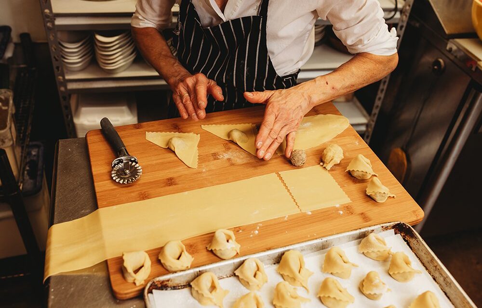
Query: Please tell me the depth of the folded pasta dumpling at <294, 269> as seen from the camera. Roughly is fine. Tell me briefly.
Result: The folded pasta dumpling at <294, 269> lies at roughly 87 centimetres from the camera.
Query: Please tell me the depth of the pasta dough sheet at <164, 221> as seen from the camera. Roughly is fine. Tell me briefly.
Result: The pasta dough sheet at <164, 221> lies at roughly 93 centimetres from the camera.
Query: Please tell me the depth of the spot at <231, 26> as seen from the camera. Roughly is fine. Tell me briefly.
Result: The spot at <231, 26> lies at roughly 111 centimetres from the camera.
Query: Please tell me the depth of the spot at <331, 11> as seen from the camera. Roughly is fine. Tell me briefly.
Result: The spot at <331, 11> lies at roughly 109 centimetres from the camera.
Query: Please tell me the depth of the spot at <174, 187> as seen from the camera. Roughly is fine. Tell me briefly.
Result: The spot at <174, 187> lies at roughly 98 centimetres from the camera.
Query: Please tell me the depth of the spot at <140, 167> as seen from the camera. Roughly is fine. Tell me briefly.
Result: The spot at <140, 167> lies at roughly 99 centimetres from the camera.
